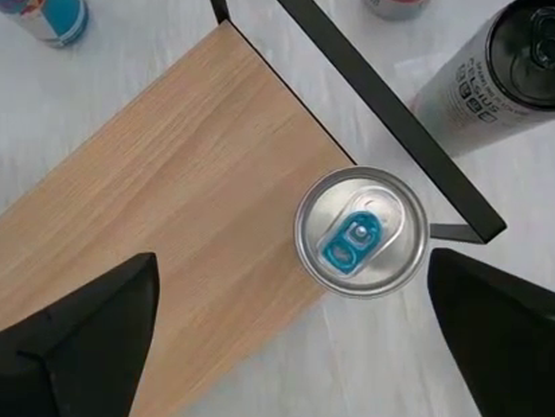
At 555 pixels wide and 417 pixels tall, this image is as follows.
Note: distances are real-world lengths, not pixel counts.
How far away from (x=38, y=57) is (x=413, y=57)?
31.6 centimetres

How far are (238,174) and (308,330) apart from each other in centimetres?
13.7

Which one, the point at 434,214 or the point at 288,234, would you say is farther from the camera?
the point at 434,214

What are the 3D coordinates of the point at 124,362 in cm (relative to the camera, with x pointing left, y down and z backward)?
(2.9, 2.9, -8.1)

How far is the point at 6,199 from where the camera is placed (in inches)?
14.13

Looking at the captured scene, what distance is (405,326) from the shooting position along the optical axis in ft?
1.124

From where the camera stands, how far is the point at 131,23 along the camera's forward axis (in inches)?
14.23

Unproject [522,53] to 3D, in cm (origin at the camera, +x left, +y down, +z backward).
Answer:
(-10.6, -6.8, -19.5)

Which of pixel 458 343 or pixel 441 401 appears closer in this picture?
pixel 458 343

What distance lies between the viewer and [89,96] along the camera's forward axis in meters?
0.360

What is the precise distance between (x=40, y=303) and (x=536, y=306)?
314 mm

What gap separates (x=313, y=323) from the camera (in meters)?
0.345

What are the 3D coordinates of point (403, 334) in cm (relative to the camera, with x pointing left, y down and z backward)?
(-9.7, 9.7, -34.2)

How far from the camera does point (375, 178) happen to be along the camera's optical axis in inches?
6.63

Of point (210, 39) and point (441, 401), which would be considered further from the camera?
point (441, 401)

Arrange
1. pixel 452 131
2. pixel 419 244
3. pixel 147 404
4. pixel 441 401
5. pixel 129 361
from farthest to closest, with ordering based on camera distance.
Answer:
pixel 441 401 > pixel 147 404 > pixel 452 131 > pixel 419 244 > pixel 129 361

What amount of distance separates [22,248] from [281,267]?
188mm

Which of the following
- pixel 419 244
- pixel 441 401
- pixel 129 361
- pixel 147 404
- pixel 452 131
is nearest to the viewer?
pixel 129 361

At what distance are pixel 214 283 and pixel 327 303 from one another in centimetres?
9.8

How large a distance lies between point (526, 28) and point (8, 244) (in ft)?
1.115

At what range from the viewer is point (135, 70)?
359 mm

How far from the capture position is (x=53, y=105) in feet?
1.184

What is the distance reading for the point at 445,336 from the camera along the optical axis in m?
0.104
